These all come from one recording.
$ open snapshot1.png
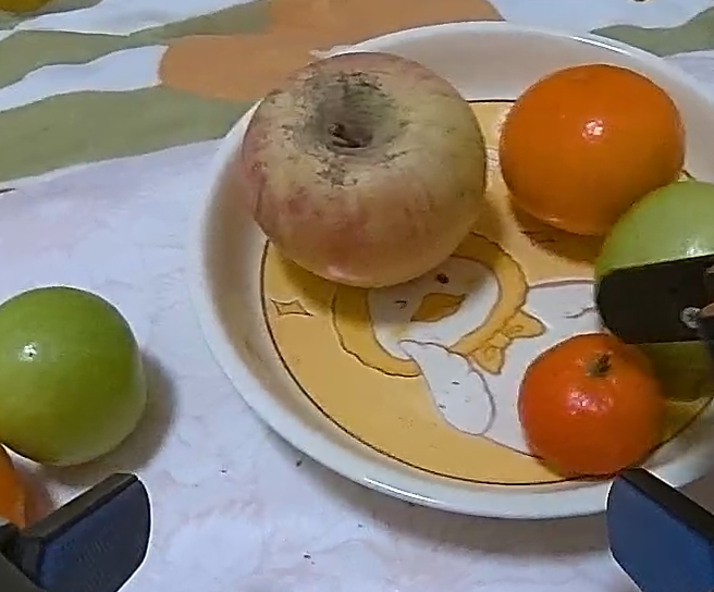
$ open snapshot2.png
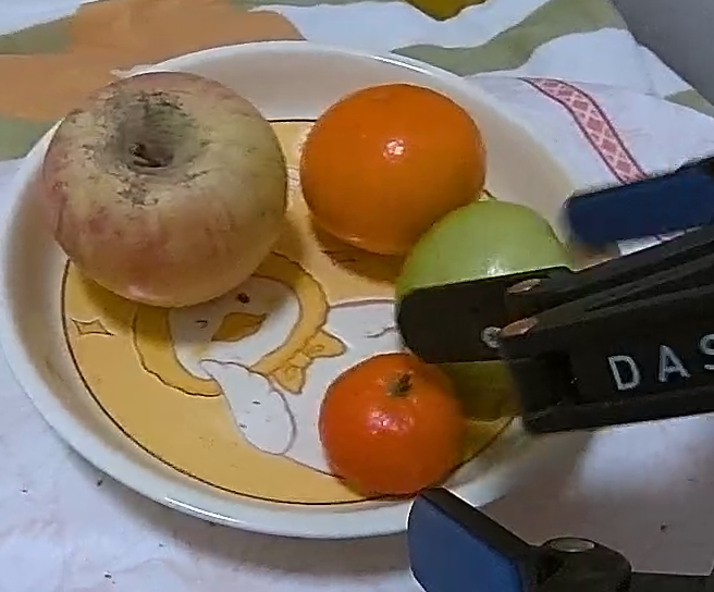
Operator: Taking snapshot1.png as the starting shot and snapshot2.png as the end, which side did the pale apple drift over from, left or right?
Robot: Right
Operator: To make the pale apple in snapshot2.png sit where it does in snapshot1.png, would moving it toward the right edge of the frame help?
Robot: Yes
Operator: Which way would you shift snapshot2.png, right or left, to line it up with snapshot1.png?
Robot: Right
